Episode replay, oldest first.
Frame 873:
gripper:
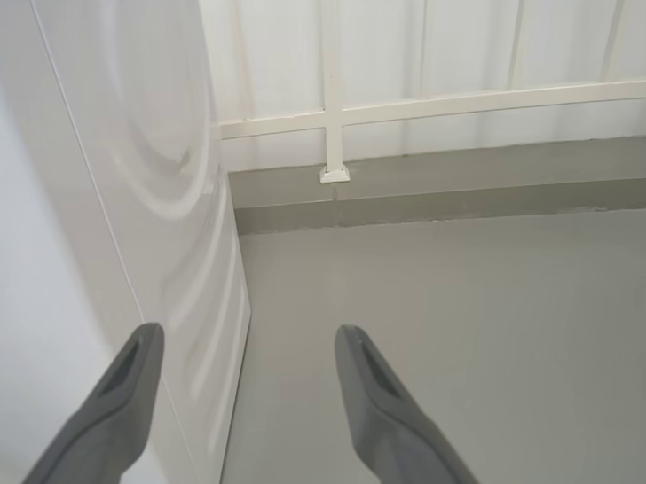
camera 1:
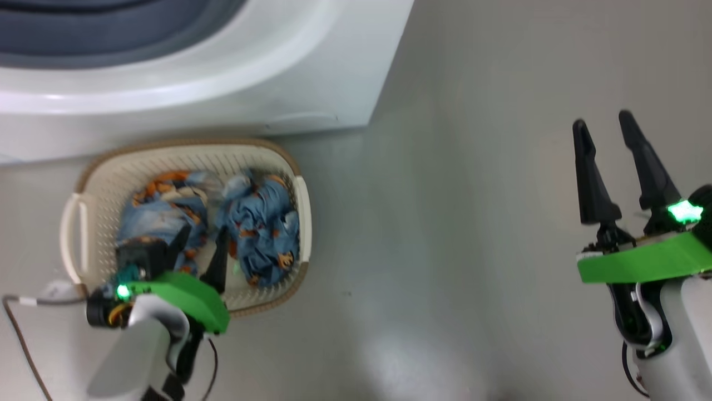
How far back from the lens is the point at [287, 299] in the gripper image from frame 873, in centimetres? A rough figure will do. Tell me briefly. Looks like 85cm.
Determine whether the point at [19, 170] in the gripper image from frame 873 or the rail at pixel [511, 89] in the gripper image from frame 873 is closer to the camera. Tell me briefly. That would be the point at [19, 170] in the gripper image from frame 873.
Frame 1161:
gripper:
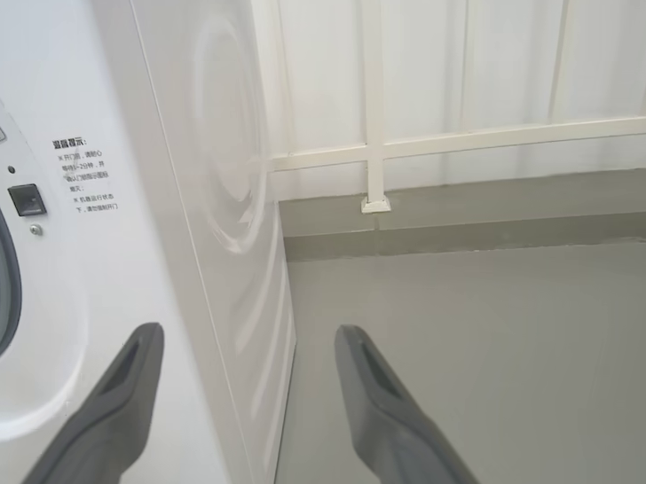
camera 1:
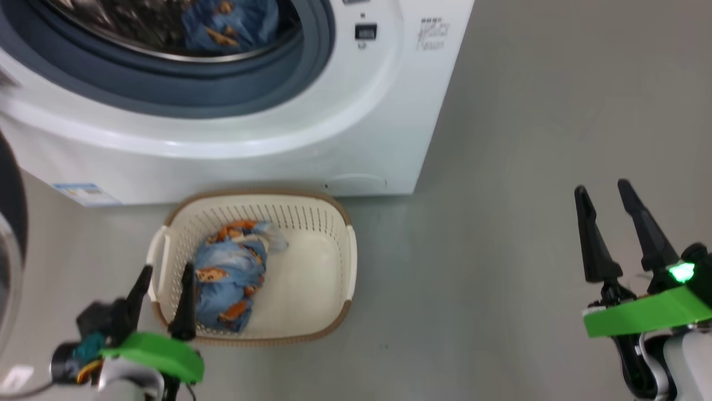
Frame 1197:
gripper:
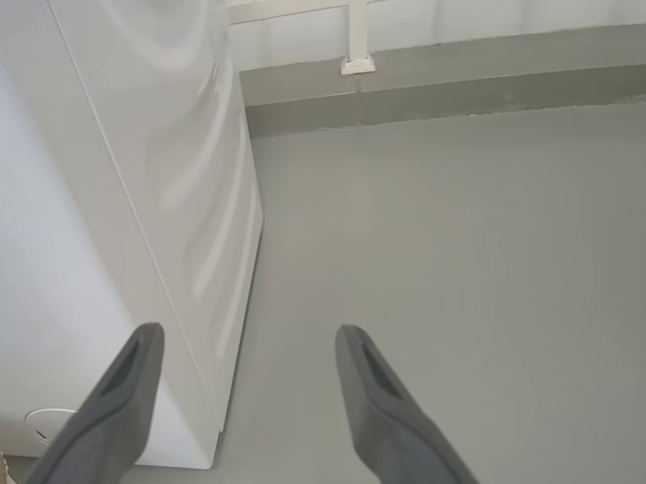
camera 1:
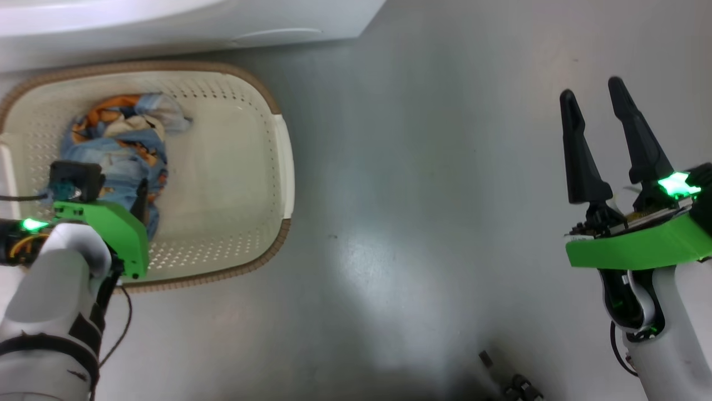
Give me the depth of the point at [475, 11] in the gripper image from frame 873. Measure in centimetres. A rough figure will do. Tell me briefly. It's roughly 106cm from the lens.
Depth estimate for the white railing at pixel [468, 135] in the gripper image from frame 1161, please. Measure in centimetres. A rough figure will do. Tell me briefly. Estimated at 117cm.
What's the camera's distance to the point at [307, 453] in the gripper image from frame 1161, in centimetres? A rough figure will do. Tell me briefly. Estimated at 61cm.
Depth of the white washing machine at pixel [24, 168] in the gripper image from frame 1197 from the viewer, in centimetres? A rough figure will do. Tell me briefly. It's roughly 19cm from the lens.
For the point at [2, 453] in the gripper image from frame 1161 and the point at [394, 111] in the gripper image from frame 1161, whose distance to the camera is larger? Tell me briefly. My answer is the point at [394, 111] in the gripper image from frame 1161.
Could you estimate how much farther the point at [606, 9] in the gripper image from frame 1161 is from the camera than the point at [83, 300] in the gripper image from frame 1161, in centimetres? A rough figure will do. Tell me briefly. My estimate is 77cm.
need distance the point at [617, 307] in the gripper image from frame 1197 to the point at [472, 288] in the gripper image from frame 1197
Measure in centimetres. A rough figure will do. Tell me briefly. About 15cm, straight-line.
